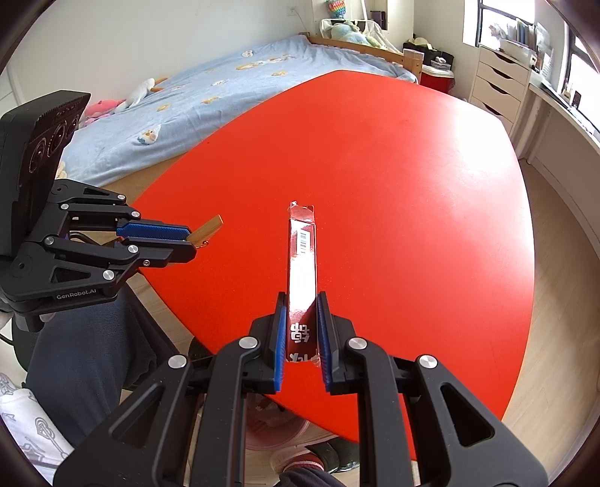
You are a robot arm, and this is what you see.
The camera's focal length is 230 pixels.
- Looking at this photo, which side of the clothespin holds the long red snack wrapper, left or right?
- Right.
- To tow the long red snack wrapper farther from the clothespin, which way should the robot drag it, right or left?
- Right.
